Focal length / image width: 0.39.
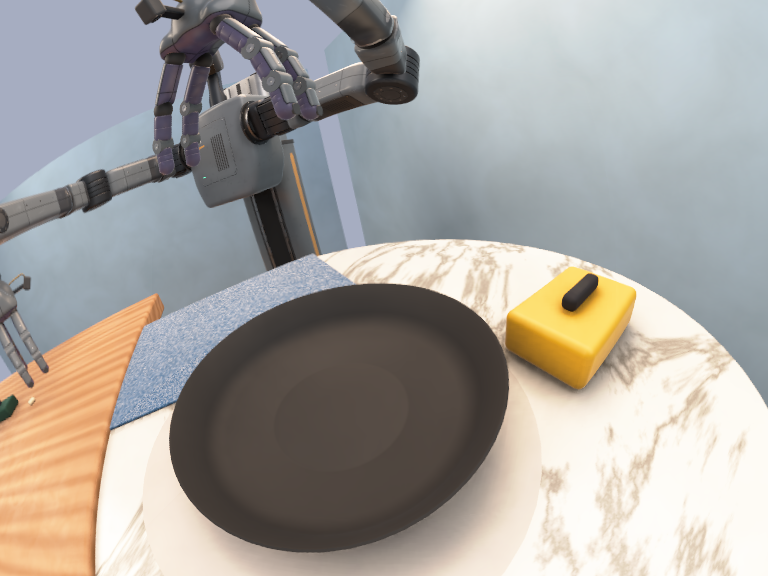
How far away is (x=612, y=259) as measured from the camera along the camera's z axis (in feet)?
2.189

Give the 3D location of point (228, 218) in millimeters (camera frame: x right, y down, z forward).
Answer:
(-1139, -509, 1922)

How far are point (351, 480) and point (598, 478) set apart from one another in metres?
0.165

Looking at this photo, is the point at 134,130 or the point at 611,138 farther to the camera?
the point at 134,130

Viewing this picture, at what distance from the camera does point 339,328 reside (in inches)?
12.35

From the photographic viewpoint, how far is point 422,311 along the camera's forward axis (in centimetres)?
28.2

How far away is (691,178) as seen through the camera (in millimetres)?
380

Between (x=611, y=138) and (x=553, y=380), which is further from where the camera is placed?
(x=611, y=138)

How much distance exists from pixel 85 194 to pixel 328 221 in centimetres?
193.5

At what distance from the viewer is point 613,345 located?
0.211m

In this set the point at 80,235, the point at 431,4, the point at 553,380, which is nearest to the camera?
the point at 553,380

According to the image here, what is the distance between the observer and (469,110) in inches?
35.07

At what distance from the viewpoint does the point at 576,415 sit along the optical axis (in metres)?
0.177

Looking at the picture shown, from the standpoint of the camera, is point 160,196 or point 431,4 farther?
point 160,196

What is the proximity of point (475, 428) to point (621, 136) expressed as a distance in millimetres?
788

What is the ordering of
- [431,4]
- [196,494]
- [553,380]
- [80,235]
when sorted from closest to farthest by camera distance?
[196,494] < [553,380] < [431,4] < [80,235]

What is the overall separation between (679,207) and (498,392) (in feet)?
2.431

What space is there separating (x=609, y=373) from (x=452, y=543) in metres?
0.190

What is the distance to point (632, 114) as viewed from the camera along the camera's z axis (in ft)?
1.465

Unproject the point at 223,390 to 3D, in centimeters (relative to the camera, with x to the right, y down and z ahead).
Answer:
(-15.1, 9.6, 23.8)

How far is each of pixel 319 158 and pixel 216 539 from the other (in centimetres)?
235.8

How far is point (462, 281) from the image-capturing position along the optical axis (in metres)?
0.395

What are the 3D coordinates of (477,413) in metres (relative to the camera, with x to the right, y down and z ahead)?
(0.062, 0.083, 0.178)
